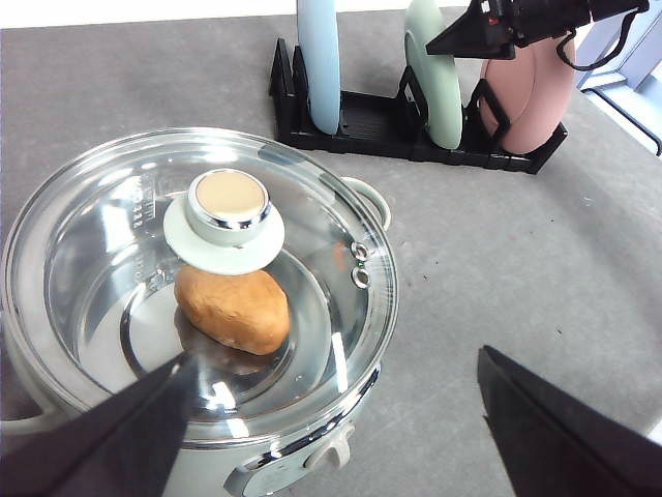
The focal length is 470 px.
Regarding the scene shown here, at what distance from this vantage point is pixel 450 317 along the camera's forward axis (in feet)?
1.687

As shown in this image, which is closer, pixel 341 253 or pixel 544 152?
pixel 341 253

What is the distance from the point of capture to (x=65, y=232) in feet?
1.010

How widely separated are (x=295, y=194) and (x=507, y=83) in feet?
1.324

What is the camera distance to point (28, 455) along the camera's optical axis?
7.7cm

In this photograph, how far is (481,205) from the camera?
0.650 metres

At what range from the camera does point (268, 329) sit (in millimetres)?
343

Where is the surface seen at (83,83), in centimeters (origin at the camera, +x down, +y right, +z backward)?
(-20.1, -32.0, -57.8)

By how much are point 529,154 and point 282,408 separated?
572 mm

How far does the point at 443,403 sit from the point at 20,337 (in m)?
0.347

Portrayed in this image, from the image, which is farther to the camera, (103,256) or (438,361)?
(438,361)

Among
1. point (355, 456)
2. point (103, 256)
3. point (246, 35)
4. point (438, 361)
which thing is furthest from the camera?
point (246, 35)

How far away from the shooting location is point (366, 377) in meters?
0.289

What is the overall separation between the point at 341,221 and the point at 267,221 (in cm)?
10.7

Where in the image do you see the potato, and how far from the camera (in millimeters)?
[233,308], 333 millimeters

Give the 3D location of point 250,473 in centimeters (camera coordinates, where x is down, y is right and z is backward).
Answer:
(13.0, -5.4, -27.2)

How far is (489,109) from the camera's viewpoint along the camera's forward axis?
26.98 inches

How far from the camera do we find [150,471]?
0.319 ft
